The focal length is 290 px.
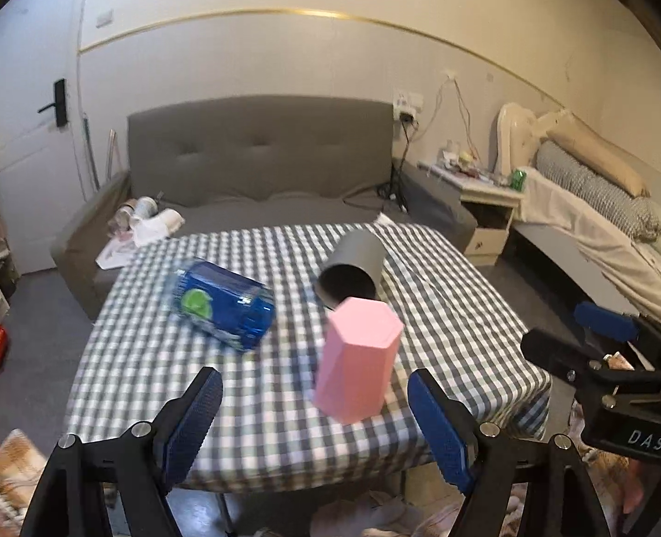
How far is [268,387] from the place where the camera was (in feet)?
0.801

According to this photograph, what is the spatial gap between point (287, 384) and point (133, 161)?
1209 millimetres

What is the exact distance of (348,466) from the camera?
0.202m

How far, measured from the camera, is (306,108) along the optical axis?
1.067 meters

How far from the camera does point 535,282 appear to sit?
4.695 feet

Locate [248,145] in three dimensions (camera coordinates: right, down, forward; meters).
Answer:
(-0.329, -0.513, 1.070)

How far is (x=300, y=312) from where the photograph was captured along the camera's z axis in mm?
334

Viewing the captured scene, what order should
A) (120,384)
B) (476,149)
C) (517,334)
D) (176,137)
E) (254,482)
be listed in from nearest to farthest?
(254,482) → (120,384) → (517,334) → (176,137) → (476,149)

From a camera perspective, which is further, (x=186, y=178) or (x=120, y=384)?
(x=186, y=178)

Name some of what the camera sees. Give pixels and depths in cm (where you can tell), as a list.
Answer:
- grey cup (354, 268)
- blue tissue pack (223, 303): 25.2 cm
- grey sofa (260, 164): 111.1 cm
- pink hexagonal cup (356, 359): 18.3 cm
- checked table (279, 424): 21.5 cm

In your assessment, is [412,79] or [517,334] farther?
[412,79]

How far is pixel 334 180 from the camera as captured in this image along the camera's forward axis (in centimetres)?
121.1

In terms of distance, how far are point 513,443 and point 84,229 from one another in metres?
1.070

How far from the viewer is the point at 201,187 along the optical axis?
1.077 meters

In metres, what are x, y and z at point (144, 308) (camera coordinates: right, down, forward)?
(-0.239, 0.047, 0.309)

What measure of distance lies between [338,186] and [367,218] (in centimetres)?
25.9

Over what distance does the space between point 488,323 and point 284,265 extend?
304mm

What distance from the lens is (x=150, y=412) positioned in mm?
200
